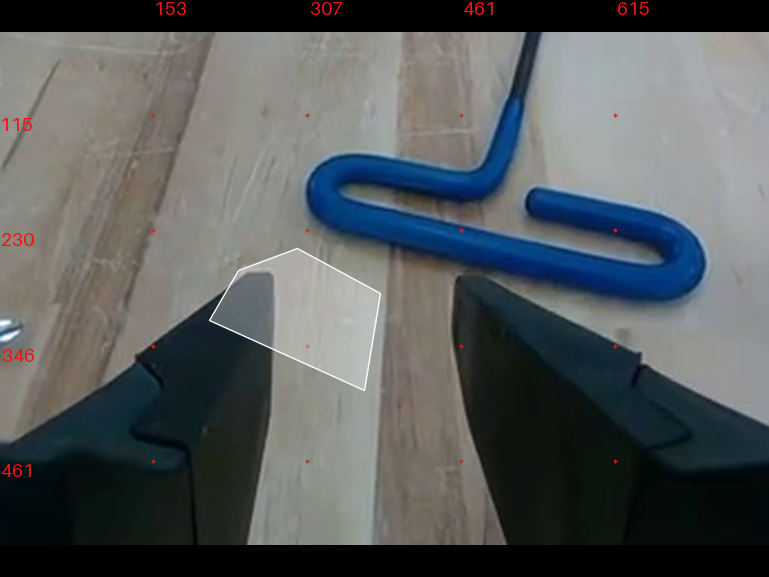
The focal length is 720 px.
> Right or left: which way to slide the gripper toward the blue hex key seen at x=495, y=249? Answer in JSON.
{"result": "right"}
